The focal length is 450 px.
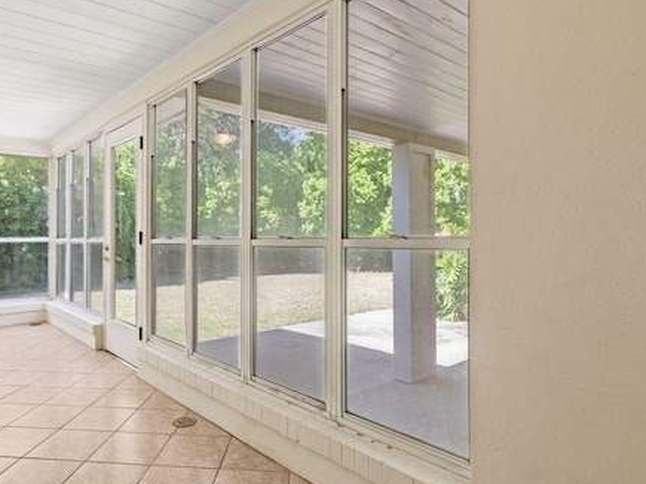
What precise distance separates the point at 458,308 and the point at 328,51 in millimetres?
1270

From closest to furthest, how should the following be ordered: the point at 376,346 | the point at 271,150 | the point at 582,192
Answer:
the point at 582,192 → the point at 376,346 → the point at 271,150

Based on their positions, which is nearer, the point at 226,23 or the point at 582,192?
the point at 582,192

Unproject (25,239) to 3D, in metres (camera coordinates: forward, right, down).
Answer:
(5.70, -4.12, -0.03)

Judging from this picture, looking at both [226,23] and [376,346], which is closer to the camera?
[376,346]

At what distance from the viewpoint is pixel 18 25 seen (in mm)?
2394

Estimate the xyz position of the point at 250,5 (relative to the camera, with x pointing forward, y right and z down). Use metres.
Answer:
(2.36, -0.40, -1.29)

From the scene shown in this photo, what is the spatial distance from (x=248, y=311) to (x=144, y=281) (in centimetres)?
137

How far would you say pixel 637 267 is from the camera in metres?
1.18

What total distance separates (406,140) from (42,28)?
2283 mm

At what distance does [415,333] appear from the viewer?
6.34 ft

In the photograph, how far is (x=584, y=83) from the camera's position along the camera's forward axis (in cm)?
125

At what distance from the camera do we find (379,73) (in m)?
2.09

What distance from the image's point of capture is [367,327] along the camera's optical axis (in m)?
2.05

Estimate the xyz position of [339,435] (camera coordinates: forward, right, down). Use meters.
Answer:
(1.98, 0.06, 0.84)

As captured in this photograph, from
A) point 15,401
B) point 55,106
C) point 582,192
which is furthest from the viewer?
point 55,106

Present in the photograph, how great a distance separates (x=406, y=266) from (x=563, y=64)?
906 mm

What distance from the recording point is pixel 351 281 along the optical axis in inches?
81.5

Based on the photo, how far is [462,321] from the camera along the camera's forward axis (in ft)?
5.77

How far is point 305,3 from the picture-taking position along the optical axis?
212cm

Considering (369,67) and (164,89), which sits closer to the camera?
(369,67)

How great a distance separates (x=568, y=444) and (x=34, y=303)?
6.32 metres

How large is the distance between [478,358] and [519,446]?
0.25m
